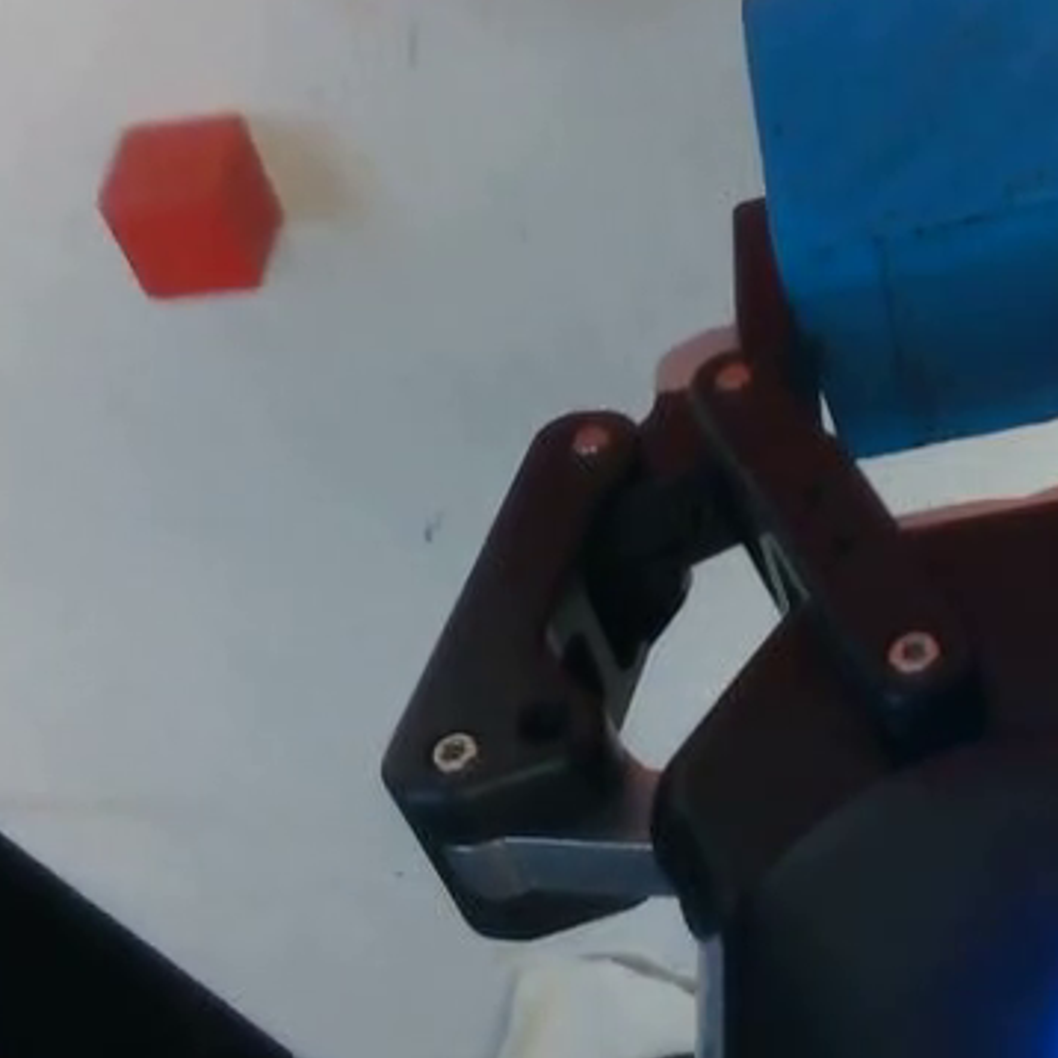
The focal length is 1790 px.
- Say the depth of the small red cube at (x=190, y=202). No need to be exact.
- The small red cube at (x=190, y=202) has a depth from the camera of 0.40 meters.
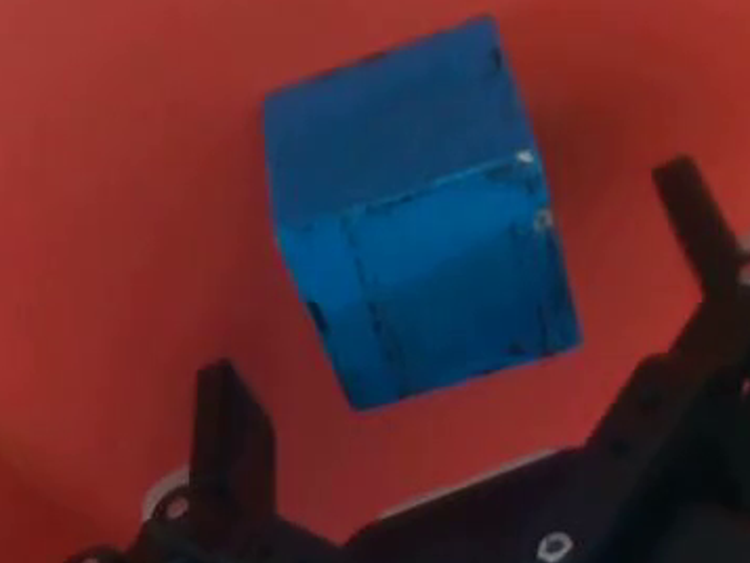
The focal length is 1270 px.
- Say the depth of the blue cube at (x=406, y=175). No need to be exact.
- The blue cube at (x=406, y=175) has a depth from the camera of 0.23 meters.
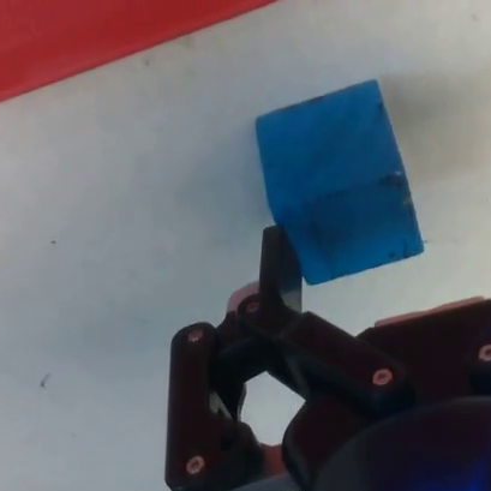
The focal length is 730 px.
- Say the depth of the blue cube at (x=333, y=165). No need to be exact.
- The blue cube at (x=333, y=165) has a depth from the camera of 0.25 meters.
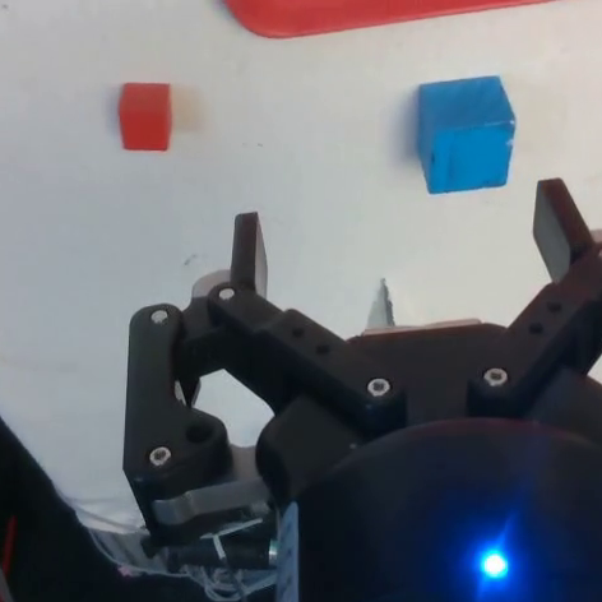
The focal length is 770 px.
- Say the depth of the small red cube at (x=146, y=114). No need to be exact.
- The small red cube at (x=146, y=114) has a depth from the camera of 0.46 meters.
